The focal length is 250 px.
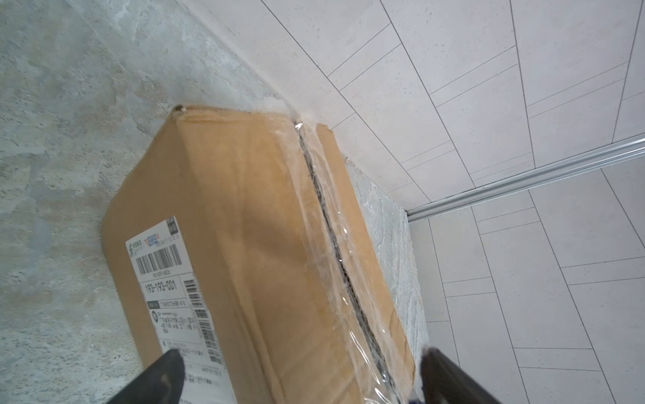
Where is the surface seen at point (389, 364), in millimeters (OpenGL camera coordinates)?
(39, -89, -144)

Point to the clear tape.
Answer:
[342,259]

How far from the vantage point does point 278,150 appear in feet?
0.430

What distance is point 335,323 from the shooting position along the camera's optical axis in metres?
0.125

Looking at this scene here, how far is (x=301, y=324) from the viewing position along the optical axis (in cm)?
11.3

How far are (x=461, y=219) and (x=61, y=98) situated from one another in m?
0.884

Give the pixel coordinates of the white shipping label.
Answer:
[173,290]

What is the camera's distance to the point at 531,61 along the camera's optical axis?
46.4 centimetres

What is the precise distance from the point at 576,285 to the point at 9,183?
0.922 meters

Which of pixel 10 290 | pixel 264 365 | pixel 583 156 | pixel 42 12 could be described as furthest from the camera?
pixel 583 156

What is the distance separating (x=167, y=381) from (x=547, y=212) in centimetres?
86.5

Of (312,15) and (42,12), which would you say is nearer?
(42,12)

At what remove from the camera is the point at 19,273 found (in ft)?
0.467

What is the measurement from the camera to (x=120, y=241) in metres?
0.155

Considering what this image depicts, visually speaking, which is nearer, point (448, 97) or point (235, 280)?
point (235, 280)

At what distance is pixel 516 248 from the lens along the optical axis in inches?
27.11

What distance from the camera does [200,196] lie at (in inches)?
3.85

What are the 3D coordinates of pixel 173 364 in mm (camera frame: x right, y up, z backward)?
(-51, -52, -78)

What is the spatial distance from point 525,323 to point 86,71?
89.6 cm
